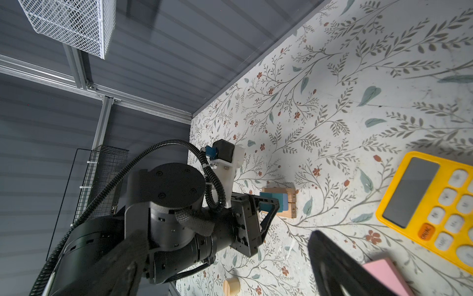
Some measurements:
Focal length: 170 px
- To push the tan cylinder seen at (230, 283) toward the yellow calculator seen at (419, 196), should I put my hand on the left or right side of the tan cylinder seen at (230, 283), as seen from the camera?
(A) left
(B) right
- A
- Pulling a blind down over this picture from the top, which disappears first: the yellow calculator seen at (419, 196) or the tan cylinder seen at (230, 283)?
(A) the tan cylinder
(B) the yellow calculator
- B
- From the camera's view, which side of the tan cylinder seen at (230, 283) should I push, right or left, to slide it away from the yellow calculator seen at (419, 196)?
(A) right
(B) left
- A
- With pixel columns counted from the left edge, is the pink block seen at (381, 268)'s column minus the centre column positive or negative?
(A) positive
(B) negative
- A
